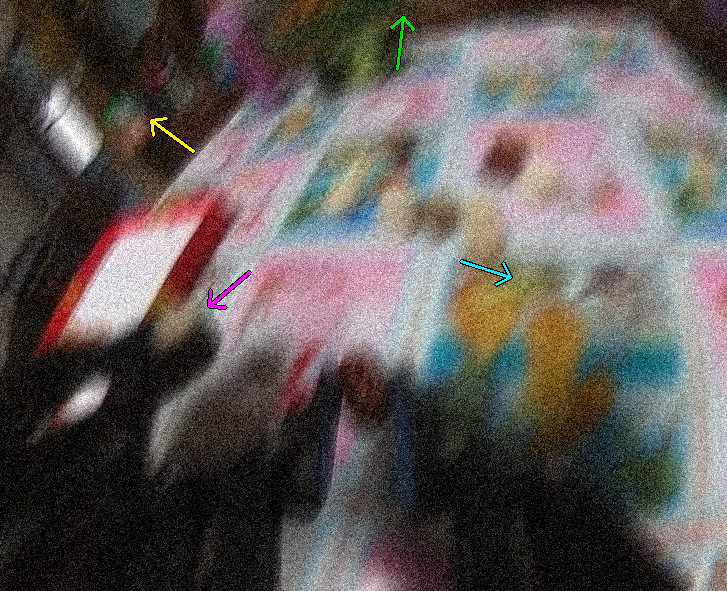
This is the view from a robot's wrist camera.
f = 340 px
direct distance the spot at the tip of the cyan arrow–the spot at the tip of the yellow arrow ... 187.7 centimetres
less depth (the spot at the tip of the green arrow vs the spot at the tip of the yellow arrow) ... The spot at the tip of the green arrow
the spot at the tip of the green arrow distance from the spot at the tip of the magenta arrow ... 120.2 centimetres
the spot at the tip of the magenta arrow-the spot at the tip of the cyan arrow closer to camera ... The spot at the tip of the cyan arrow
